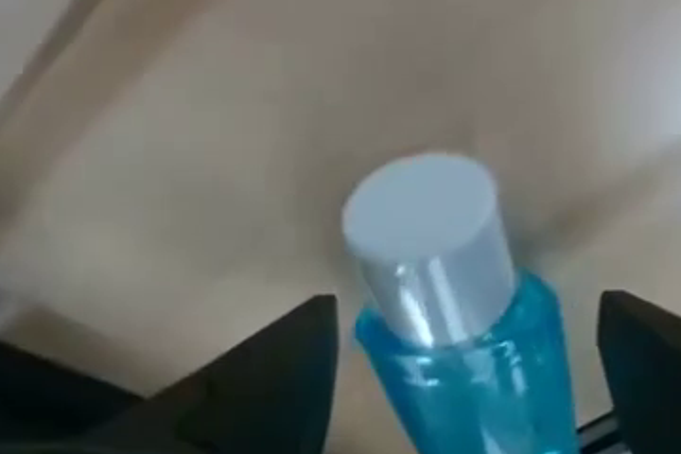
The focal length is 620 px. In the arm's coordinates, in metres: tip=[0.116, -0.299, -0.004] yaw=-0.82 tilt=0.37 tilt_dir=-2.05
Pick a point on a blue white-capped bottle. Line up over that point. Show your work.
Blue white-capped bottle: pixel (456, 330)
Going straight down, the gripper lands at: (476, 315)
Gap right in the picture ~ -0.006 m
Gap up in the picture ~ 0.014 m (measured parallel to the ground, though from here the point appears below the landing spot)
Picture right, in the arm's axes = (cos(yaw), sin(yaw)) = (cos(-0.82), sin(-0.82)) = (0.682, -0.731)
Picture up, in the arm's axes = (-sin(yaw), cos(yaw)) = (0.731, 0.682)
Move = gap right * picture right + gap up * picture up = -0.006 * (0.682, -0.731) + 0.014 * (0.731, 0.682) = (0.006, 0.014) m
Target = tip + move = (0.116, -0.299) + (0.006, 0.014) = (0.122, -0.285) m
Length of the move = sqrt(0.006**2 + 0.014**2) = 0.015 m
Already lined up (within 0.02 m)? 0.015 < 0.02, so yes
